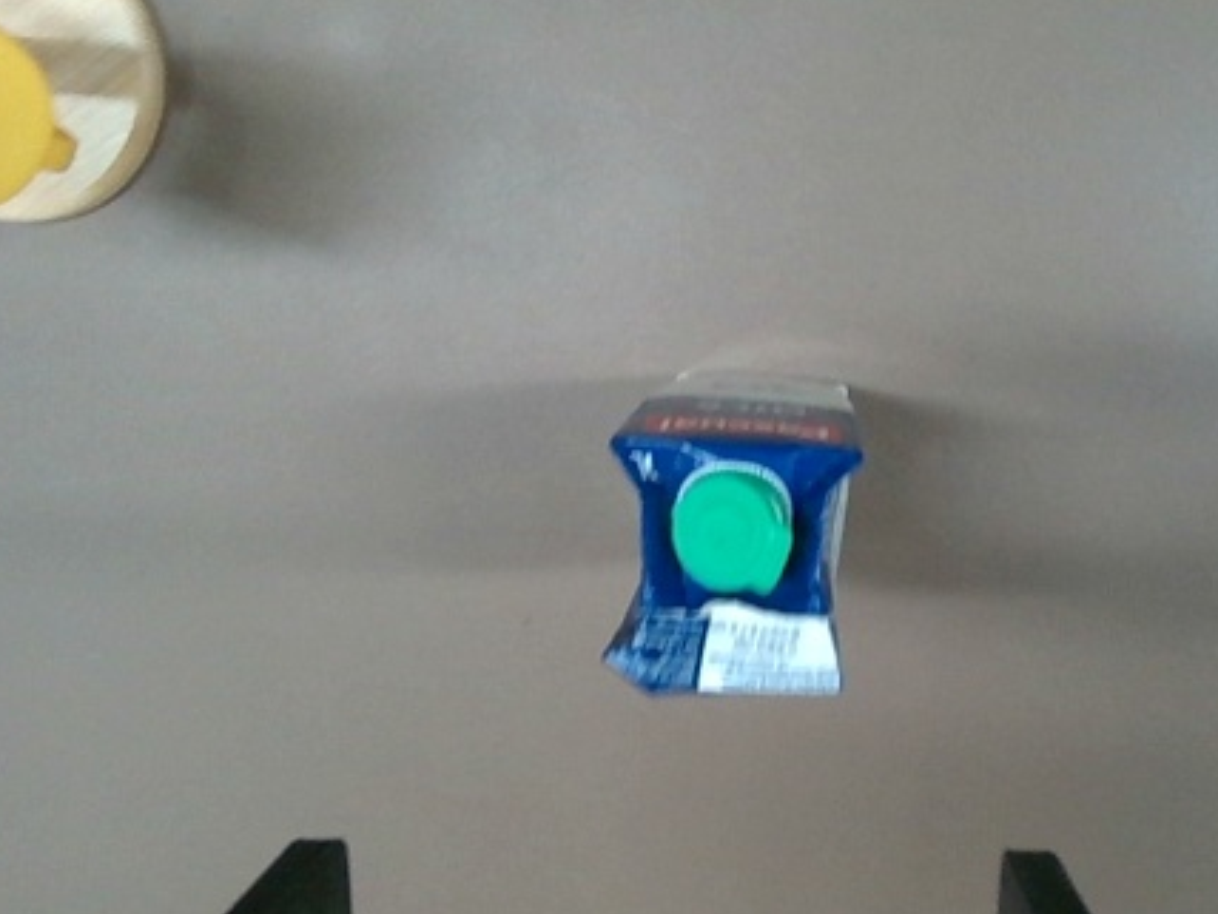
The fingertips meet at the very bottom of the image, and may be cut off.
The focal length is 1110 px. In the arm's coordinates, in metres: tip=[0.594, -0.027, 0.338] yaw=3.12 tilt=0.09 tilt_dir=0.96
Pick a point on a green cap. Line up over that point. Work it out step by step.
Green cap: pixel (732, 511)
Where the gripper would land: (732, 640)
Gap right in the image ≈ 0.000 m
Gap up in the image ≈ 0.036 m
Image right, in the arm's axes = (cos(yaw), sin(yaw)) = (cos(3.12), sin(3.12)) = (-1.000, 0.022)
Image up, in the arm's axes = (-sin(yaw), cos(yaw)) = (-0.022, -1.000)
Move = gap right × image right + gap up × image up = 0.000 × (-1.000, 0.022) + 0.036 × (-0.022, -1.000) = (-0.001, -0.036) m
Target = tip + move = (0.594, -0.027) + (-0.001, -0.036) = (0.593, -0.063) m
Distance to move = √((-0.001)² + (-0.036)²) = 0.036 m
Lined up before moving (within 0.02 m)? 0.036 ≥ 0.02, so no
